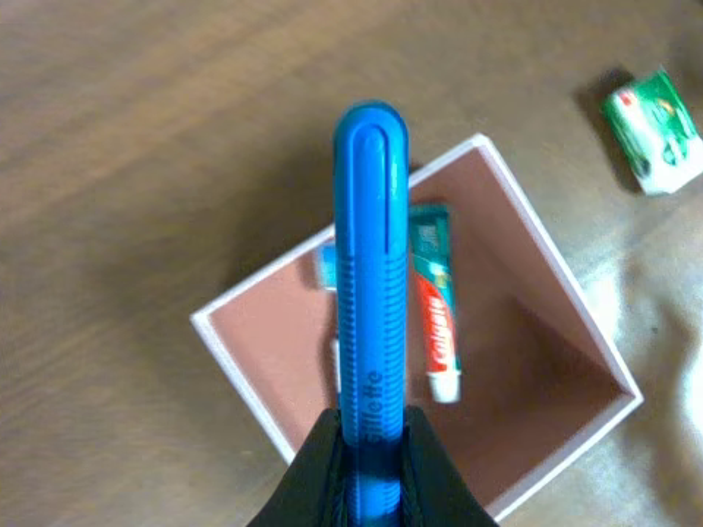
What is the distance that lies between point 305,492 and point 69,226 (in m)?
0.329

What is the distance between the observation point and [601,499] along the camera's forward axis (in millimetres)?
376

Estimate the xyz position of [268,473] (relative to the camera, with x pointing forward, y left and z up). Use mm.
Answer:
(341, 58, -150)

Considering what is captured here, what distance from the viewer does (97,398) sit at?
328 millimetres

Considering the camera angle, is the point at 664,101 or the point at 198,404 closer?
the point at 198,404

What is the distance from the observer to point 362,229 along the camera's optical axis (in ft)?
0.223

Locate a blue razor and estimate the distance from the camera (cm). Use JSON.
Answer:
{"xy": [372, 278], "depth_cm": 7.0}

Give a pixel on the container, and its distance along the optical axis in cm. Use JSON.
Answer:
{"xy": [237, 368], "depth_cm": 25.4}

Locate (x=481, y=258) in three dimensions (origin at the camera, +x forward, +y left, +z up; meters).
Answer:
(0.368, -0.102, 0.004)

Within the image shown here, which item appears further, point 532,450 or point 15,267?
point 15,267

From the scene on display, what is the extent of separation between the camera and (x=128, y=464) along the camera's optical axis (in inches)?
12.96

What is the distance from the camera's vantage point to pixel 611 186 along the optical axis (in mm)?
387

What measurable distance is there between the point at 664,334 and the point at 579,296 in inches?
6.81

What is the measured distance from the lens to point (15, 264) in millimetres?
325

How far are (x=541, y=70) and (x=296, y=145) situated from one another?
21.2cm

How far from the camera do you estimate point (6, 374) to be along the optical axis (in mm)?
321

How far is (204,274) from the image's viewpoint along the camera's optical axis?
34.1 cm

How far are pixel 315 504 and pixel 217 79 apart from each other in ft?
1.124

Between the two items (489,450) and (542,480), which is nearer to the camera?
(542,480)
